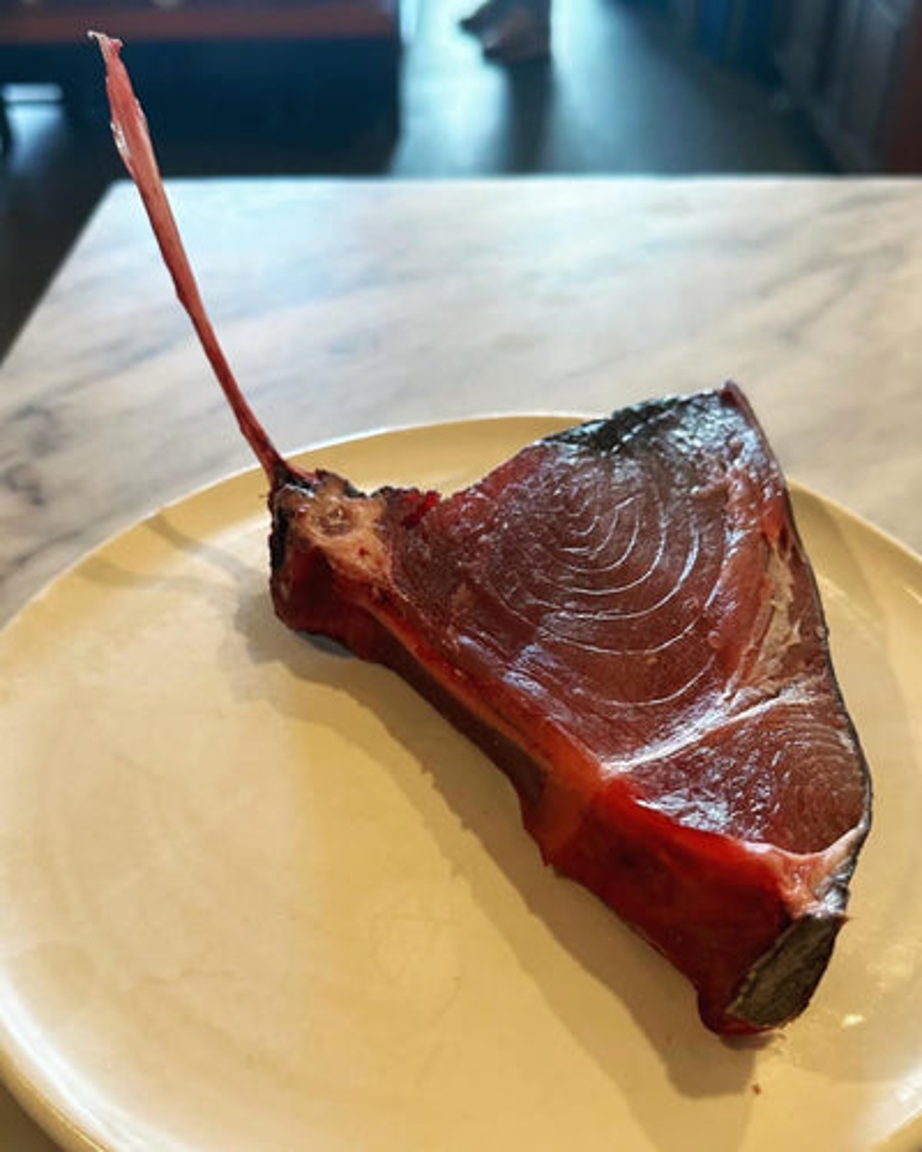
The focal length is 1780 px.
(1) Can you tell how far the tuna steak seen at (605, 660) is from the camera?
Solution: 416 millimetres
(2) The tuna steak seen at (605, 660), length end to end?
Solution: 270 millimetres
